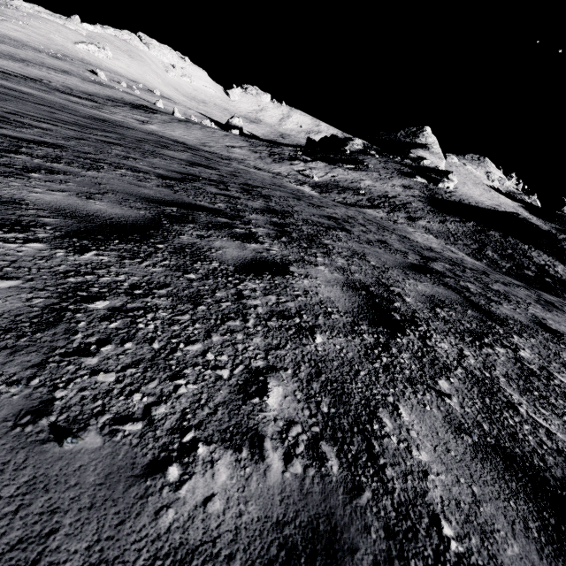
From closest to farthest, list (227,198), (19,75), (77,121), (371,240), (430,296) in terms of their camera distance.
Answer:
(430,296) → (227,198) → (371,240) → (77,121) → (19,75)

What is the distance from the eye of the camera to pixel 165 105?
6694cm

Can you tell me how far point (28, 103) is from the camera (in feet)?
37.1

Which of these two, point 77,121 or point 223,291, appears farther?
point 77,121

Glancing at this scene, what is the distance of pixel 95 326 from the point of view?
43.9 inches

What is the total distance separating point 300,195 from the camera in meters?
12.5

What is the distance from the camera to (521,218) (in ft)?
92.1

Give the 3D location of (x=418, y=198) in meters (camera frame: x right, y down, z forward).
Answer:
(15.34, -9.55, 31.98)

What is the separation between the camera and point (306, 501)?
29.4 inches

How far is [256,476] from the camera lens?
770 mm

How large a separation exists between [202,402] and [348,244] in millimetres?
4561

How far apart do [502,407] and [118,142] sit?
35.6 feet

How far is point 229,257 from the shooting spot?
2.38m

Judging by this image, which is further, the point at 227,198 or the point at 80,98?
the point at 80,98

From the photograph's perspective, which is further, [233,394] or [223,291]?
[223,291]

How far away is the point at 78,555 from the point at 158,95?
95.4 meters

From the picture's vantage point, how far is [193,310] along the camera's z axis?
4.75 feet

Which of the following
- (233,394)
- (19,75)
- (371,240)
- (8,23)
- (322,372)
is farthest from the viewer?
(8,23)

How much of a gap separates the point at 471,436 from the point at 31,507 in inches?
58.2

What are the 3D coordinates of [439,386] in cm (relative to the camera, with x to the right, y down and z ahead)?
(84, 56, 153)

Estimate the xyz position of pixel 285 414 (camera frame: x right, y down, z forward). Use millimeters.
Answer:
(8, 467, 1007)

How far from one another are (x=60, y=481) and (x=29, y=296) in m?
0.85

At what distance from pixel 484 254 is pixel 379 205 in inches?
355
